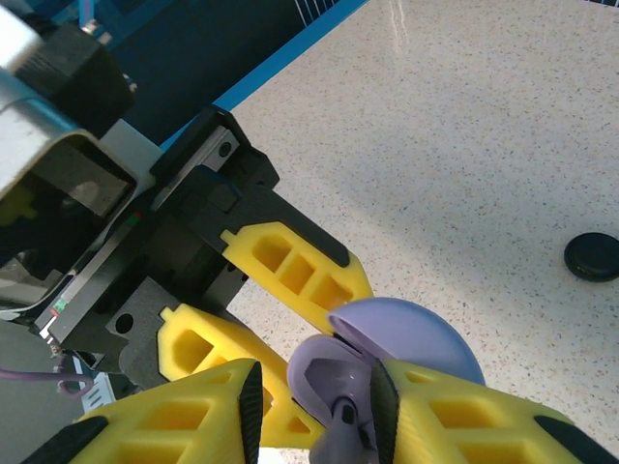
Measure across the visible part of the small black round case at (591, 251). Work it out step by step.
Real span ≈ 4.8 cm
Edge pixels: (591, 232), (591, 281)
Span in the image = 281 - 232 = 49 px
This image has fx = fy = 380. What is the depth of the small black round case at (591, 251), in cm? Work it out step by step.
Depth = focal length * real span / span in the image = 380 * 4.8 / 49 = 37.2 cm
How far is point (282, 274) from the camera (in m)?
0.116
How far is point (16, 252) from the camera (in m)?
0.078
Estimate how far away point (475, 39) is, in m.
0.565
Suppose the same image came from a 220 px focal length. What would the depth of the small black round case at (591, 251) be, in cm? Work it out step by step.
Depth = focal length * real span / span in the image = 220 * 4.8 / 49 = 21.6 cm
